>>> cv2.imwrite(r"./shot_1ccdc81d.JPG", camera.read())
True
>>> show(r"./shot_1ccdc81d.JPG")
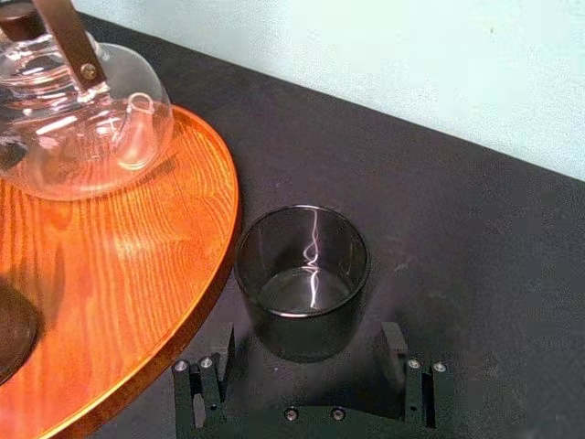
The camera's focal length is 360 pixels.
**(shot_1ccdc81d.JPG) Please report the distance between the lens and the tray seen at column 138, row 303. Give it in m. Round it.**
roughly 0.22m

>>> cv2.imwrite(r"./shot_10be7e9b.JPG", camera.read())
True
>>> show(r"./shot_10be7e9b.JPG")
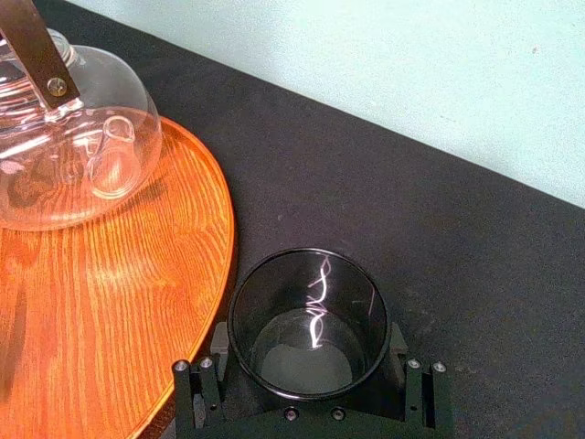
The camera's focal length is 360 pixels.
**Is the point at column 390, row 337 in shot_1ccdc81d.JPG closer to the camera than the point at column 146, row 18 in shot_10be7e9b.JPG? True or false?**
true

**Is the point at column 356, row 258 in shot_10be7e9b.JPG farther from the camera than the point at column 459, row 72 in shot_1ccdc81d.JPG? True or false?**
false

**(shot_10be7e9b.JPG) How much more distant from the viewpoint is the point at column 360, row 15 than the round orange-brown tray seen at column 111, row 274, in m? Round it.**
roughly 0.05m

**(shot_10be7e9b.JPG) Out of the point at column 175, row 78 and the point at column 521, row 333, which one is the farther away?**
the point at column 175, row 78

